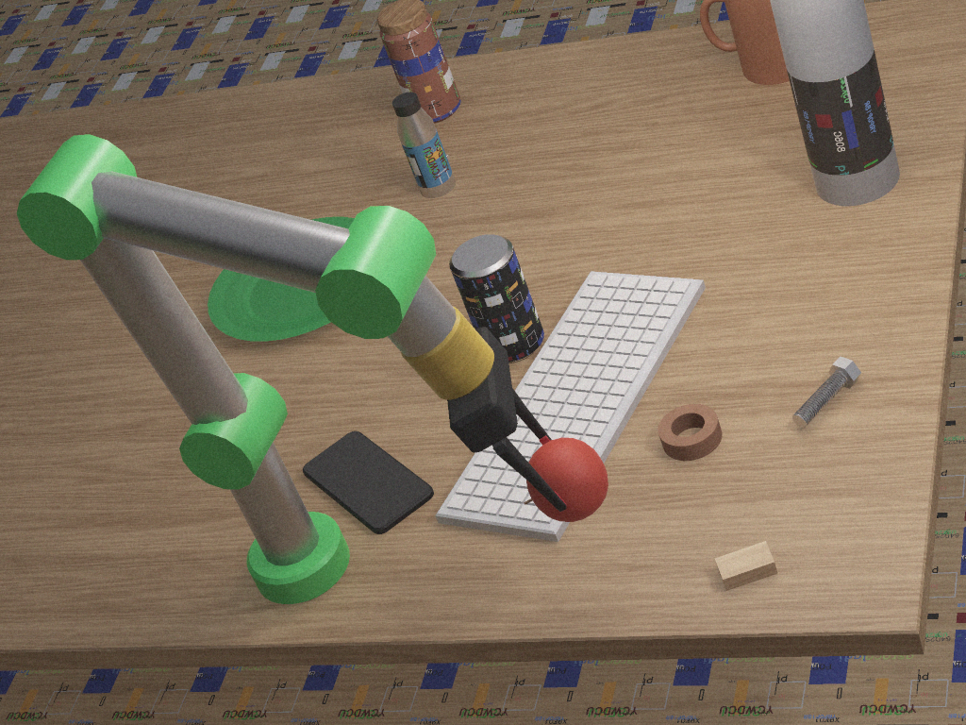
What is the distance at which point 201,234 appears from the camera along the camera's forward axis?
1.60m

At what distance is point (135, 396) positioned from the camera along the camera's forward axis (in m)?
2.22

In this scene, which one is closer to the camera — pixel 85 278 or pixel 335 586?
pixel 335 586

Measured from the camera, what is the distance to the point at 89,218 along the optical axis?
1625mm

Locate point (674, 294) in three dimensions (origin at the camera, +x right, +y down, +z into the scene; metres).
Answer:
(0.192, -0.069, 2.046)

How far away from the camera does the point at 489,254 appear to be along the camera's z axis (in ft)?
6.59

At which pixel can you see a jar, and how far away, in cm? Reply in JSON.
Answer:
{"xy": [419, 58], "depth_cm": 240.0}

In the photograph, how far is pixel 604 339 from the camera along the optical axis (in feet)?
6.66

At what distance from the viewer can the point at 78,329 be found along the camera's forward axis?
235.3cm

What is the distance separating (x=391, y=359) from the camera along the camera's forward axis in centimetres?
213.3

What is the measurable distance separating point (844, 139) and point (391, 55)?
612mm

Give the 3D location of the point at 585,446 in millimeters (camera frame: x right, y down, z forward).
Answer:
(86, 71, 1704)

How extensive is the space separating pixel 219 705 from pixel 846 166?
1.20m

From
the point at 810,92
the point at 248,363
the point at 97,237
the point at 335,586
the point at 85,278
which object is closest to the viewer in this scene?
the point at 97,237

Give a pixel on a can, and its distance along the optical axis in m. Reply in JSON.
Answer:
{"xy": [497, 294], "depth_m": 2.008}

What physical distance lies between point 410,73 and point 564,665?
783mm

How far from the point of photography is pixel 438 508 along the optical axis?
6.346 feet

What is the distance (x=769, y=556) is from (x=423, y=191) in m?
0.77

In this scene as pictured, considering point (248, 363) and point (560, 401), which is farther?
point (248, 363)
